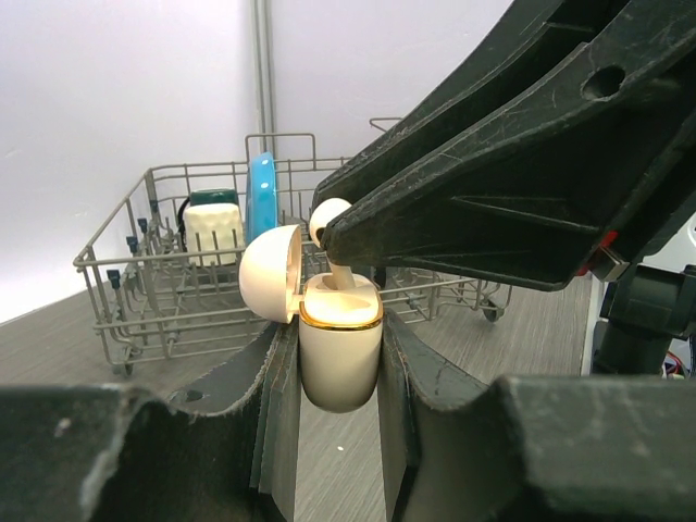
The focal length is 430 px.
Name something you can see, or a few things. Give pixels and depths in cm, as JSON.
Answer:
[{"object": "cream charging case", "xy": [339, 355], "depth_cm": 10.3}]

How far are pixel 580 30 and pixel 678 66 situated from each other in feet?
0.10

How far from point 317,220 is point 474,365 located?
0.44 meters

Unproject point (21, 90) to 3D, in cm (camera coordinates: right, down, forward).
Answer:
(-44.6, -23.5, 57.4)

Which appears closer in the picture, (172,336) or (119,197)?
(172,336)

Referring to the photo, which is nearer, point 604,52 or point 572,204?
point 604,52

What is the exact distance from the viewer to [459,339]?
1.842 feet

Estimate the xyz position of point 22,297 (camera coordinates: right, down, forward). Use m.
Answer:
(-0.492, 0.051, 0.635)

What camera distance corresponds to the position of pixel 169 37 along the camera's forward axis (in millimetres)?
734

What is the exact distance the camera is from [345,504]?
1.146ft

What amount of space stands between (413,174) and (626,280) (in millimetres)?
411

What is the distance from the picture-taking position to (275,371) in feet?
0.29

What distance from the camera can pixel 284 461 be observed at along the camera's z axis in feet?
0.30

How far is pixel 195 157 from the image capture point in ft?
2.77

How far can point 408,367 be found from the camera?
90 millimetres

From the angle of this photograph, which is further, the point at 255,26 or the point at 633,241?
the point at 255,26

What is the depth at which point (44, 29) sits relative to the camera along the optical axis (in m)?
0.58

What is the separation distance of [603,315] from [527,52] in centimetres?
44.5
